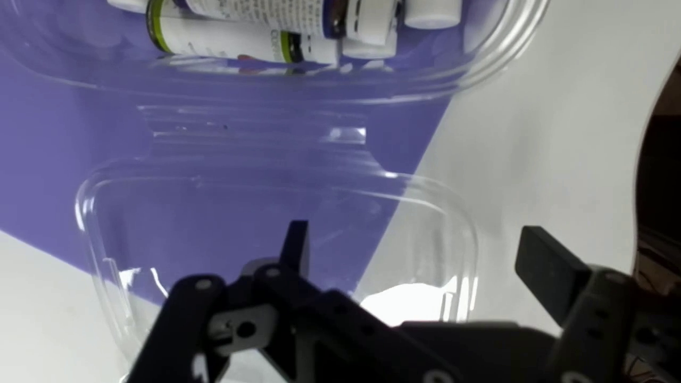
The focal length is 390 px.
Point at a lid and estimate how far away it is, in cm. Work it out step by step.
Position in the image: (376, 20)
Edge pixels: (346, 17), (391, 23)
Apparent span = sqrt((391 - 346)**2 + (23 - 17)**2) = 45 px
Real span ~ 1.6 cm
Depth = focal length * real span / apparent span = 390 * 1.6 / 45 = 13.9 cm
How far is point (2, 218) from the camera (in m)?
0.22
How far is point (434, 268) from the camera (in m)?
0.19
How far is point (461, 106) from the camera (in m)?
0.17
